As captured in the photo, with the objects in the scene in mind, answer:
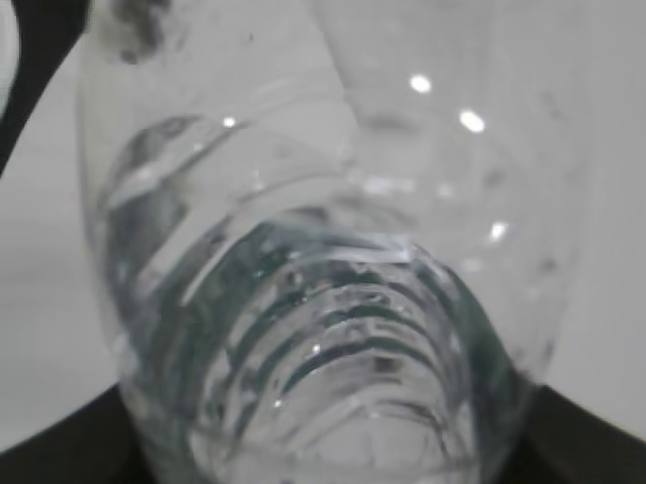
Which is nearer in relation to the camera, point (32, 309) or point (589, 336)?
point (32, 309)

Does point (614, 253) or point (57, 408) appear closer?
point (57, 408)

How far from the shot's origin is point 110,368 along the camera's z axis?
13.82 inches

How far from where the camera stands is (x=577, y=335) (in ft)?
1.55

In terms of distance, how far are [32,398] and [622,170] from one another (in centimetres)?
50.1

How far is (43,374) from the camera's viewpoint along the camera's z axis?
12.74 inches

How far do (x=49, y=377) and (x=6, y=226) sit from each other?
11.3 cm

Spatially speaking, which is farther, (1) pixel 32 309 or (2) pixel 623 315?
(2) pixel 623 315

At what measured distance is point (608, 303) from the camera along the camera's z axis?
46.2 centimetres

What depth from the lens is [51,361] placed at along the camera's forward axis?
331 mm

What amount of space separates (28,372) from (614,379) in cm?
47.7

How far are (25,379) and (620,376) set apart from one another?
0.48 meters

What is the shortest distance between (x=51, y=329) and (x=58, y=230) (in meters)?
0.08

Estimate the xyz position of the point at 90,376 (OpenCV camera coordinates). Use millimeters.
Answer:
(-160, 104, 341)

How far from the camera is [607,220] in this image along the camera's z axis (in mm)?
462

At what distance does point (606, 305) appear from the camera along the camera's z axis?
0.46 m

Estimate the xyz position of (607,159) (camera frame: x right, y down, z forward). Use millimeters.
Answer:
(260, -59, 461)

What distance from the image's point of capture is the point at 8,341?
12.61 inches

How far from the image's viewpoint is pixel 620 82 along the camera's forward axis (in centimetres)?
45.1

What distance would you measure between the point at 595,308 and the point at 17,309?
47.8 centimetres

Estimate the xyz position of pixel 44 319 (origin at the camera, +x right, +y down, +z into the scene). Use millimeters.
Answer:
(-191, 65, 341)
